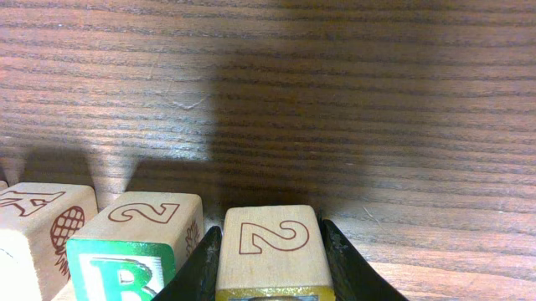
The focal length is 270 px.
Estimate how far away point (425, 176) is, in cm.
9.6
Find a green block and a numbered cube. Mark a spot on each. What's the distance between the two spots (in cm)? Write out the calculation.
Green block: pixel (121, 270), depth ≈ 7.5 cm
Numbered cube: pixel (272, 253), depth ≈ 7.6 cm
Gap in the image plane ≈ 4.2 cm
Depth gap = 7.6 − 7.5 = 0.1 cm
Distance = √(gap in the image plane² + depth gap²) = √(4.2² + 0.1²) = 4.2 cm
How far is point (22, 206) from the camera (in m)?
0.08
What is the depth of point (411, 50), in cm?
8.4
